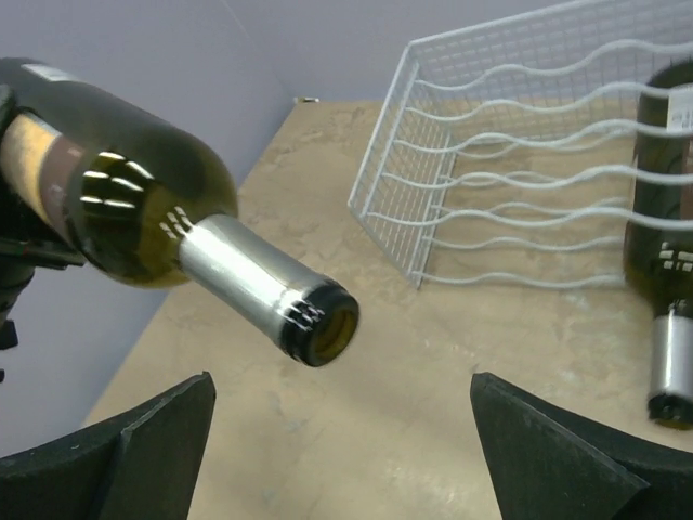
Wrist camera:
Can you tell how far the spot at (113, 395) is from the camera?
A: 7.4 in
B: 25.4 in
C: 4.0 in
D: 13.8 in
B

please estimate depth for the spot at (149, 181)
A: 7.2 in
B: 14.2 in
A

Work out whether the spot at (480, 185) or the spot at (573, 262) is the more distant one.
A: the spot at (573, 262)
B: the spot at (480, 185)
B

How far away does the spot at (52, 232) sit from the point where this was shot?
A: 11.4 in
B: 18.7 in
A

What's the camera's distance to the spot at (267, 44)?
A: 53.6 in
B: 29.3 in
B

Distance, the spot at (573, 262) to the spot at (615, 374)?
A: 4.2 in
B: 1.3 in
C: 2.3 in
A

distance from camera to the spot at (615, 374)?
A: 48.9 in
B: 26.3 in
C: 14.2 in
C

